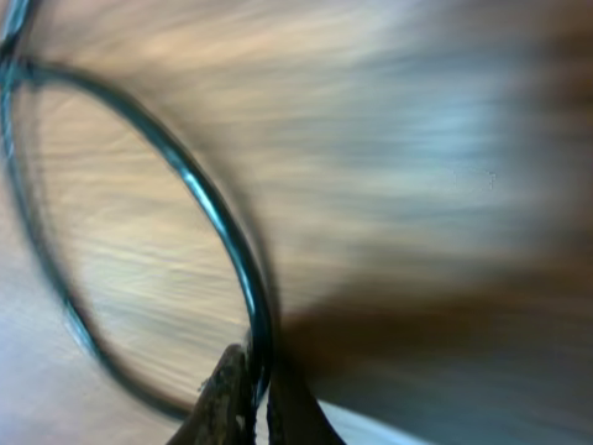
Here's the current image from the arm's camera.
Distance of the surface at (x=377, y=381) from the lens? It's 8.5 cm away.
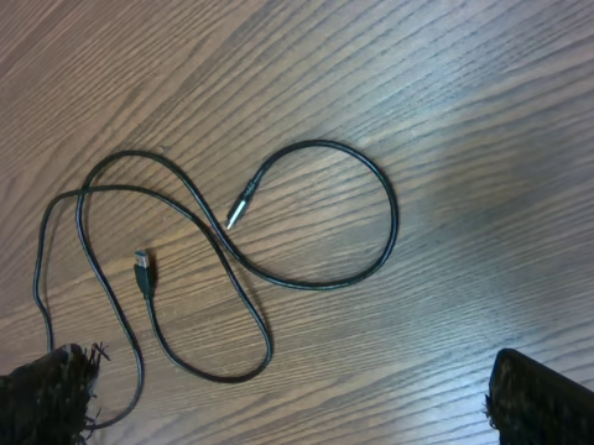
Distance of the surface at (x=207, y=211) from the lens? It's 32.8 cm away.
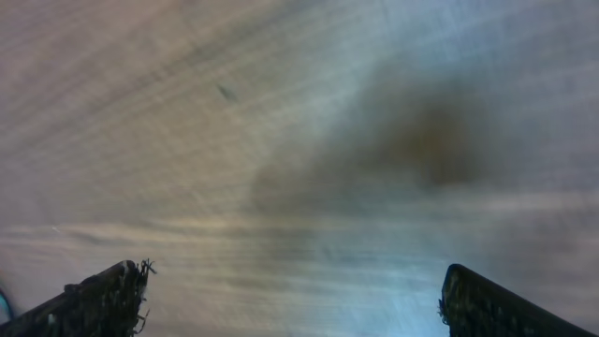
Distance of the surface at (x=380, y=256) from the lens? It's 14.4 cm away.
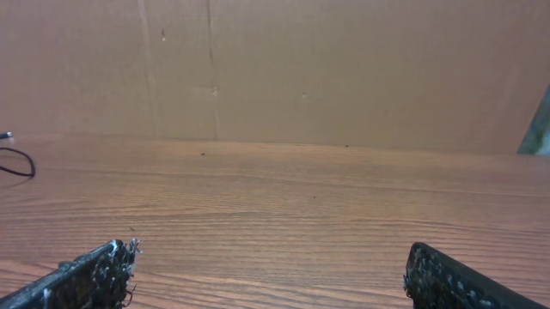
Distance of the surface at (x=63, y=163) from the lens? It's 54.0 cm away.
